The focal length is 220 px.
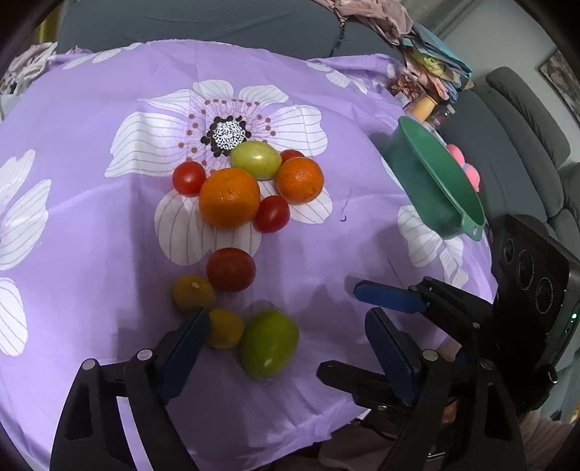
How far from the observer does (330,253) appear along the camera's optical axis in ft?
0.641

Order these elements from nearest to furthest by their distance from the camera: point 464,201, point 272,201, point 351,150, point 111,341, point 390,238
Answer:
1. point 111,341
2. point 272,201
3. point 390,238
4. point 351,150
5. point 464,201

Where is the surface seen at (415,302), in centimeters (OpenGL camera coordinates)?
(9.5, -4.1, -14.5)

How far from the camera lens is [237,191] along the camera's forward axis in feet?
0.472

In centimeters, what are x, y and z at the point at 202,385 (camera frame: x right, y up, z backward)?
(-4.8, -7.6, -9.9)

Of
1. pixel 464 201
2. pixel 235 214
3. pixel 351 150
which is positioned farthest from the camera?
pixel 464 201

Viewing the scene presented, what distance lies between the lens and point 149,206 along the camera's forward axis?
0.129m

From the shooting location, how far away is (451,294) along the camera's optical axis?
142 mm

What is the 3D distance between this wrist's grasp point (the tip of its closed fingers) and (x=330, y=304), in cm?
5.0

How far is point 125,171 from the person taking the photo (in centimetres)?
12.0

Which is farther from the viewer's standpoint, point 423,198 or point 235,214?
point 423,198

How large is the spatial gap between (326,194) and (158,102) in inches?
7.79

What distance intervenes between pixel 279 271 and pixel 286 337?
5.7 centimetres

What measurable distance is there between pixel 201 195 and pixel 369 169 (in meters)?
0.196

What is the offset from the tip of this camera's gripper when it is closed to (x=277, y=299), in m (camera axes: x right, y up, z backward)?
(-0.008, -0.002, -0.026)

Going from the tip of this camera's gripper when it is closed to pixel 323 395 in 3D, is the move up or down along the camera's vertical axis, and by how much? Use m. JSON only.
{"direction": "down", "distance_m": 0.056}

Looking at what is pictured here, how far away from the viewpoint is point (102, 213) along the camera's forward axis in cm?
10.7

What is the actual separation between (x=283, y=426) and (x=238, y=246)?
12.8 cm

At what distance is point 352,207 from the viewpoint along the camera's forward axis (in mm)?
224

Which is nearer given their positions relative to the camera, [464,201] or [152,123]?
[152,123]

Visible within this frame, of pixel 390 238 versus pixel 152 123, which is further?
pixel 390 238

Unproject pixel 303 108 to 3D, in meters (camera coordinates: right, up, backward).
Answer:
(0.018, 0.170, -0.233)

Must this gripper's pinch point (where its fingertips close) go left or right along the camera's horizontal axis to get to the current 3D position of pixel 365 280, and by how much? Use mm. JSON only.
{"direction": "right", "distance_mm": 61}

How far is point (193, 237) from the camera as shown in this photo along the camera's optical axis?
150 mm

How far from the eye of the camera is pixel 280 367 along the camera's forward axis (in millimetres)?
117

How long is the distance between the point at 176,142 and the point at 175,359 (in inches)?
7.07
